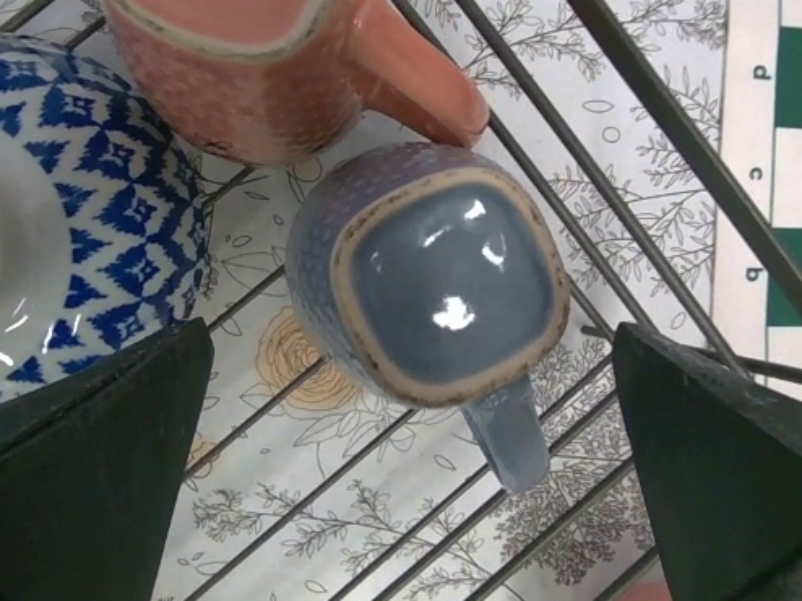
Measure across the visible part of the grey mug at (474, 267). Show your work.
Physical size ≈ 4.6 cm
Opposite edges: (384, 392), (528, 195)
Size in pixels = √((528 − 384)² + (392 − 195)²) = 244 px
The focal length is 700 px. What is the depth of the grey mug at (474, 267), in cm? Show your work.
Depth = focal length × physical size ÷ size in pixels = 700 × 4.6 ÷ 244 = 13.2 cm
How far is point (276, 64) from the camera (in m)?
0.127
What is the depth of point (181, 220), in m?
0.195
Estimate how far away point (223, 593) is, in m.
0.241
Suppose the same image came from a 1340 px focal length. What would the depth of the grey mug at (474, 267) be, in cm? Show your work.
Depth = focal length × physical size ÷ size in pixels = 1340 × 4.6 ÷ 244 = 25.3 cm
